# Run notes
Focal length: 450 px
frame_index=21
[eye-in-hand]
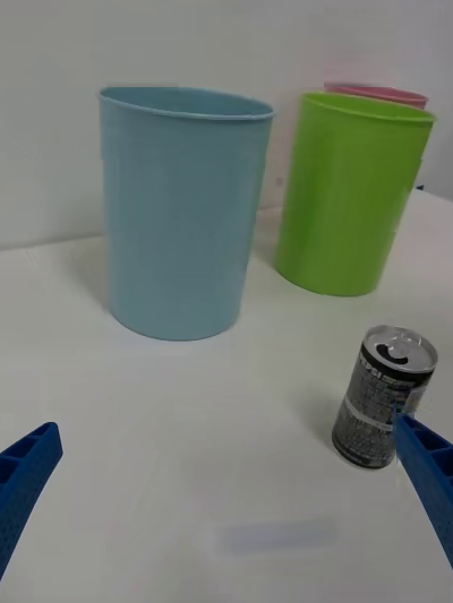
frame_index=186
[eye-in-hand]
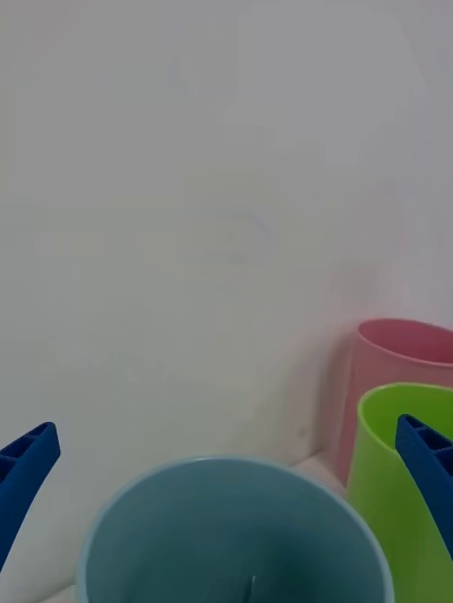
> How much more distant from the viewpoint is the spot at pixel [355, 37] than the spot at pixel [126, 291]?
Around 8.8 cm
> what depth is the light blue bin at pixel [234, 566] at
Around 33.4 cm
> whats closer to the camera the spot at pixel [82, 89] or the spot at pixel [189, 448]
The spot at pixel [82, 89]
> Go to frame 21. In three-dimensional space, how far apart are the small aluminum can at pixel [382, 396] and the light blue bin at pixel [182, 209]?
Around 22.0 cm
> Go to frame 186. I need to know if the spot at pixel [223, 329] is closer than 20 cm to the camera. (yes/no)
No
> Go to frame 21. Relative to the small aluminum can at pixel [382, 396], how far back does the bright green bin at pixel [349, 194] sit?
Around 20.4 cm
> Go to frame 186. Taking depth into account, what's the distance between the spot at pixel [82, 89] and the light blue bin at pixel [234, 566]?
Around 38.1 cm
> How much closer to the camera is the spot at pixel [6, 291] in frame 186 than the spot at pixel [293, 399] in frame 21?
6.1 cm
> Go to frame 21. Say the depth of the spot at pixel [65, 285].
Around 53.9 cm
